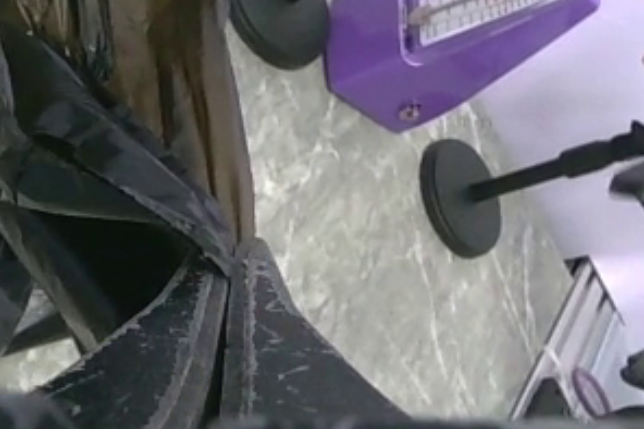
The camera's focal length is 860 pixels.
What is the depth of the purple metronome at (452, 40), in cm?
63.5
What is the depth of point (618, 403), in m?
0.883
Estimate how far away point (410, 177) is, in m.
0.731
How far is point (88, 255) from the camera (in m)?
0.156
